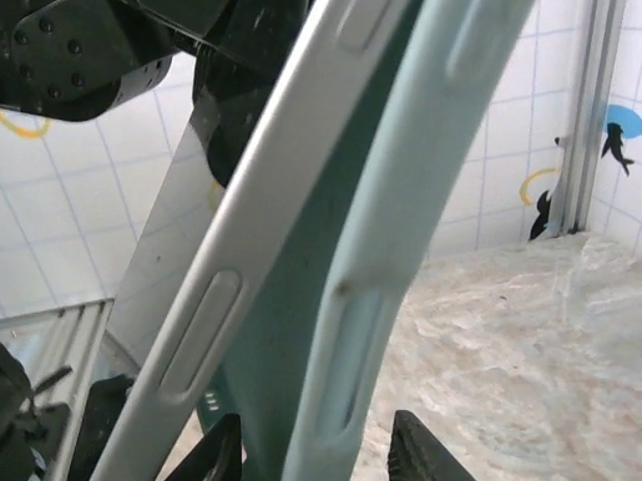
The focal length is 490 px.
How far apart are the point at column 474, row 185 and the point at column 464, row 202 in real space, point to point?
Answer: 3.0 cm
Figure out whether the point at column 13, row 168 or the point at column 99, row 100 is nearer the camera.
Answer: the point at column 99, row 100
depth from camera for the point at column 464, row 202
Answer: 76.7 cm
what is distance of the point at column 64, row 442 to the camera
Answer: 48.0 cm
